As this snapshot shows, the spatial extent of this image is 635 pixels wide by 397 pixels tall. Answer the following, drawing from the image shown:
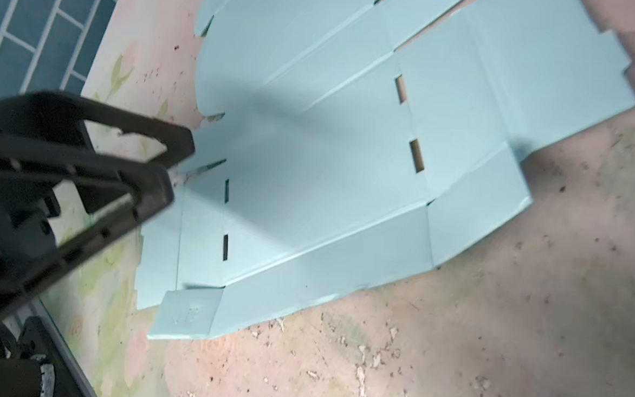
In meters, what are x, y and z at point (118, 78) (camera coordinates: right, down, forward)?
(-0.247, -0.136, 0.481)

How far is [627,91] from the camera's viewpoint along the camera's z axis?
152 mm

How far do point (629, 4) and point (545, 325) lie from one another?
13.7 centimetres

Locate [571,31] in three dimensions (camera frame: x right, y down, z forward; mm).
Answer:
(118, -71, 180)

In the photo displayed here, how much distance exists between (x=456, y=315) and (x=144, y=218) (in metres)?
0.142

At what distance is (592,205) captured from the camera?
152mm

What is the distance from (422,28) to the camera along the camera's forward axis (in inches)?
9.14

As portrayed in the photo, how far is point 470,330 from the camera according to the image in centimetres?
16.2

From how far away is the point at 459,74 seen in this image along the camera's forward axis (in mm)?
207

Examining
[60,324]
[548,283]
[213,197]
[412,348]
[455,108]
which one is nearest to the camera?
[548,283]

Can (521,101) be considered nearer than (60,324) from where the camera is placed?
Yes

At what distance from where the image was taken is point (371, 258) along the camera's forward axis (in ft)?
0.611

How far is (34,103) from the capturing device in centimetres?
20.1

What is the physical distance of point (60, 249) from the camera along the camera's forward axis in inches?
5.38

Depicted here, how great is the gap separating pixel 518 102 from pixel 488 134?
1.8 centimetres

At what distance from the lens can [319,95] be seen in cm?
26.5

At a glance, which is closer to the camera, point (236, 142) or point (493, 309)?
point (493, 309)

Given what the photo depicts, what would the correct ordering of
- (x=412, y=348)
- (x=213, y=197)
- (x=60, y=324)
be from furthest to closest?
(x=60, y=324), (x=213, y=197), (x=412, y=348)

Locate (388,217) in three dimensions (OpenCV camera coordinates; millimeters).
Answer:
(40, 11, 203)

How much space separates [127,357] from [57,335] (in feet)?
0.482

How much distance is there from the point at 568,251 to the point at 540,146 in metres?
0.045

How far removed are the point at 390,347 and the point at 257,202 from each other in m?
0.137

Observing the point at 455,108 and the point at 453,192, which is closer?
the point at 453,192
